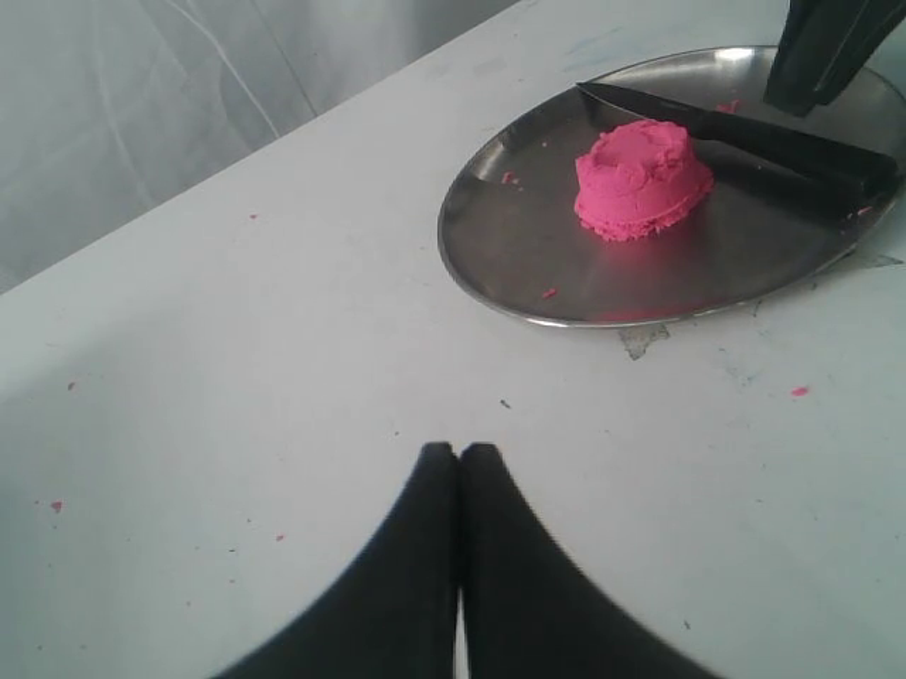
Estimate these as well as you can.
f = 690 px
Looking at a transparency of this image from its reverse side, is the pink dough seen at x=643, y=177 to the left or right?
left
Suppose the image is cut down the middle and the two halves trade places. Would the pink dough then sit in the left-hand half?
yes
